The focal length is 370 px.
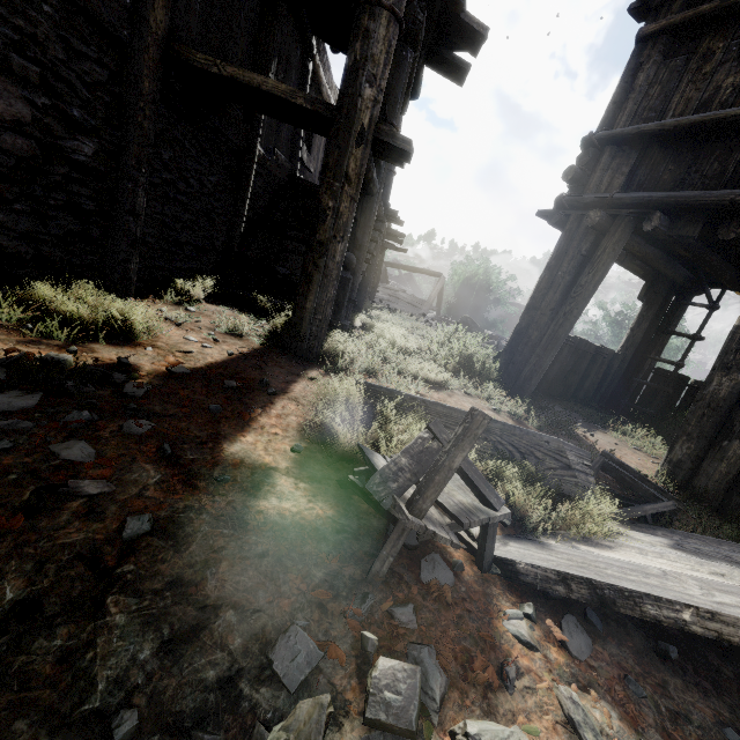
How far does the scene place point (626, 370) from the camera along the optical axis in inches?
301

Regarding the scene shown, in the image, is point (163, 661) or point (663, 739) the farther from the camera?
point (663, 739)

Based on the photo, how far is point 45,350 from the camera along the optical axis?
93.8 inches

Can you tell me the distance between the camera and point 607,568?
5.45 ft

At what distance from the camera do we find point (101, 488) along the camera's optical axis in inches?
56.6

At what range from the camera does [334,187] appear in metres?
3.64

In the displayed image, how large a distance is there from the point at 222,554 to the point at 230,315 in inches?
162

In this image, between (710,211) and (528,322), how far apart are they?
2.35m

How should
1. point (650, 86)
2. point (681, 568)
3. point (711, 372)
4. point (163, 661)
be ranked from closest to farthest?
point (163, 661)
point (681, 568)
point (711, 372)
point (650, 86)

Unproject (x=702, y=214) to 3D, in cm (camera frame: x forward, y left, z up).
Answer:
(414, -372, 174)

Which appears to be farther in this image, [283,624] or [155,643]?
[283,624]

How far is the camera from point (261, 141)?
6.46m

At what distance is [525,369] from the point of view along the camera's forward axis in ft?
18.2

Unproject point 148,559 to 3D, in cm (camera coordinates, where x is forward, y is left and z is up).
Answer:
(126, 76, -64)

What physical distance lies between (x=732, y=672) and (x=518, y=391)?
4.14 m

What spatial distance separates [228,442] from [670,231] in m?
5.32

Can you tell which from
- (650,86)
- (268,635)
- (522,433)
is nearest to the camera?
(268,635)

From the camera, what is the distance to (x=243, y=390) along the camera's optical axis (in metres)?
2.77

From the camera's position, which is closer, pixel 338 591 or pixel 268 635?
pixel 268 635

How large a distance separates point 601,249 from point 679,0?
3.16m

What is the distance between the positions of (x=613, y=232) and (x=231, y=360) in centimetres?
503

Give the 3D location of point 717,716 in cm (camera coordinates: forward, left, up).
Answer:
(138, -129, -129)

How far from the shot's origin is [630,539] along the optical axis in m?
2.17
